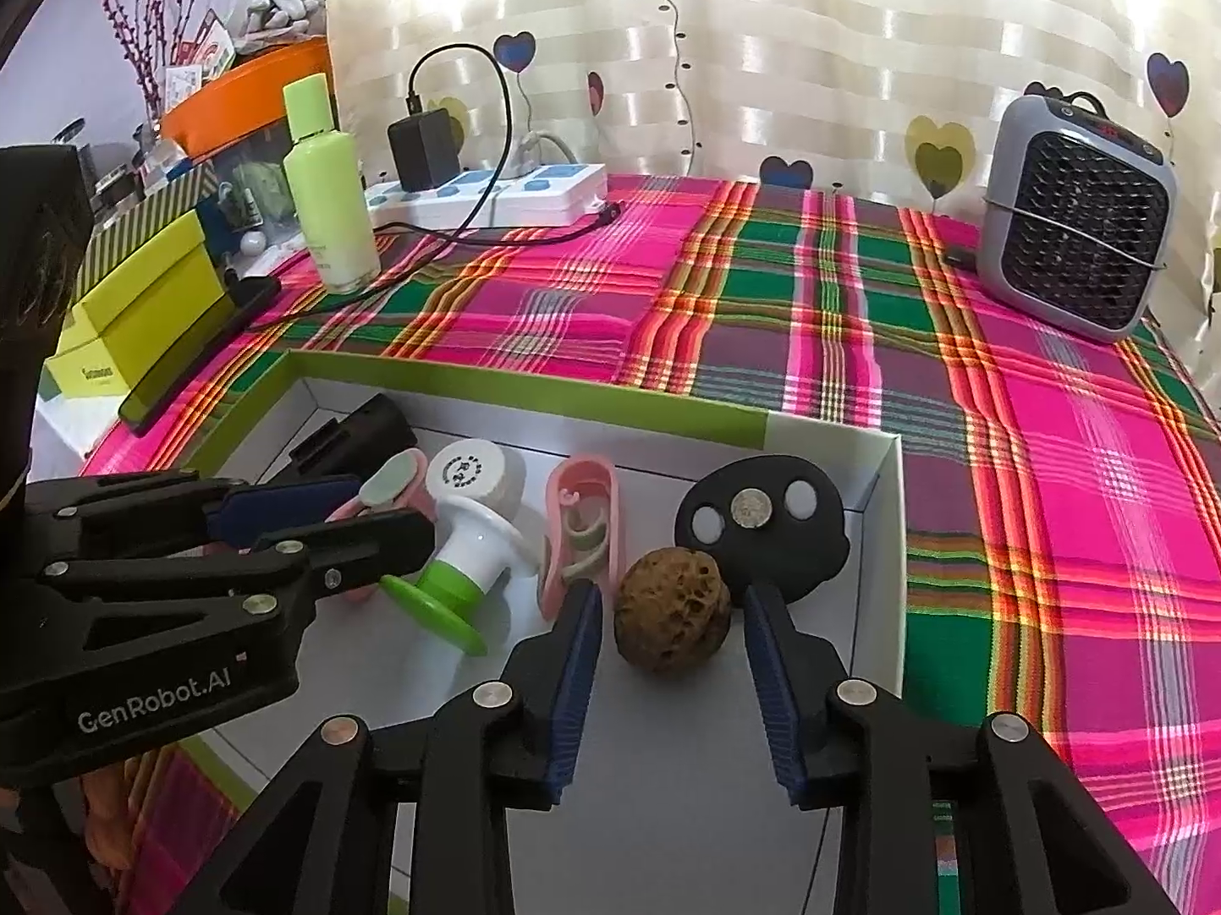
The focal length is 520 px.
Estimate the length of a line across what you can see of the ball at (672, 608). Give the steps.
Physical size ≈ 3.1 cm
Opposite edges: (672, 547), (672, 677)
Size in pixels = 677 - 547 = 130 px
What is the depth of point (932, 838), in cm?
4.5
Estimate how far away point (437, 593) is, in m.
0.116
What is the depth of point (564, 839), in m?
0.098
